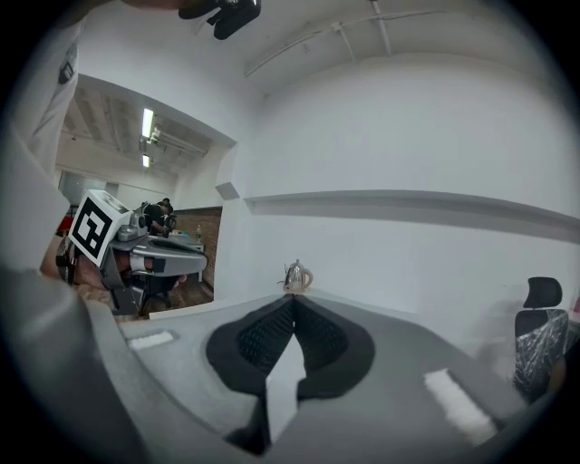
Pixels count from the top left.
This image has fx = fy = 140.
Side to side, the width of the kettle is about 20.8cm.
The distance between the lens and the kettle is 87.7cm.
